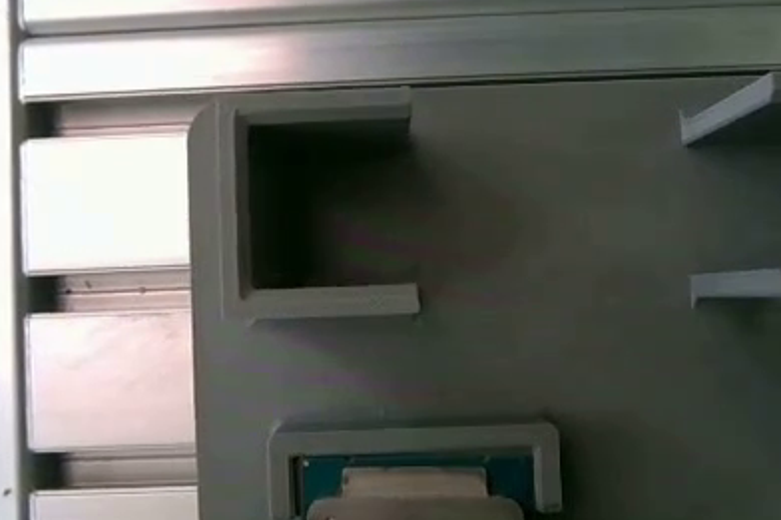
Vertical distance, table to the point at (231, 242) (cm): 4.6
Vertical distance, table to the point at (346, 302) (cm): 4.5
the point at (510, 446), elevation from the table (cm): 1.8
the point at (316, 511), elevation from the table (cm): 2.2
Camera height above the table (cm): 17.8
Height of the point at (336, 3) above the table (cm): 0.0
